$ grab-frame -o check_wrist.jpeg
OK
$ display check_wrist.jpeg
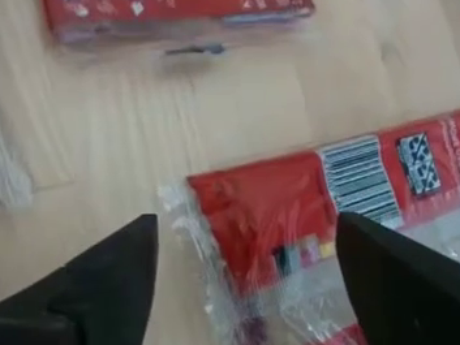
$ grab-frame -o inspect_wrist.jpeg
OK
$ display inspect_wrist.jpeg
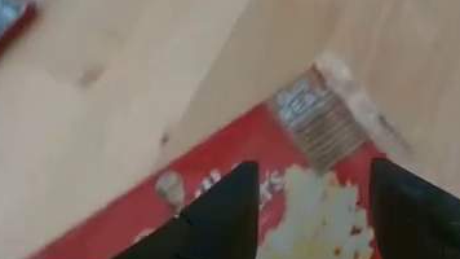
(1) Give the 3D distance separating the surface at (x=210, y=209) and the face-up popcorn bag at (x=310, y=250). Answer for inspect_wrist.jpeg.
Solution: around 9.4 cm
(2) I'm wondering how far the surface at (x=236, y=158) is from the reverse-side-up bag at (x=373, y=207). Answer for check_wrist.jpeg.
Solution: around 5.2 cm
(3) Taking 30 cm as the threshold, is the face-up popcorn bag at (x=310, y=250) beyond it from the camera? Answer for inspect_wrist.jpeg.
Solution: no
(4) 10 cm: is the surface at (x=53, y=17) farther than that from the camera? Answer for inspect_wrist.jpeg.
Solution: yes
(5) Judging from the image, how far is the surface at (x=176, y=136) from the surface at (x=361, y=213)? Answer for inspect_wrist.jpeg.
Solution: around 8.8 cm
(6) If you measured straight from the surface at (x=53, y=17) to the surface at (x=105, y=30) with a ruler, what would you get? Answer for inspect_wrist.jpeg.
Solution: around 2.9 cm
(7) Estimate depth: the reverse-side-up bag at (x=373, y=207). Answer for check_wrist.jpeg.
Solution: around 15.5 cm
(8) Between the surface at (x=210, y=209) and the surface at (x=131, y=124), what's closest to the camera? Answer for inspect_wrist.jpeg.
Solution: the surface at (x=210, y=209)
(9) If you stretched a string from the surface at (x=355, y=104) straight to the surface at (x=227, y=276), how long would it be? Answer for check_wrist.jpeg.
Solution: around 9.1 cm
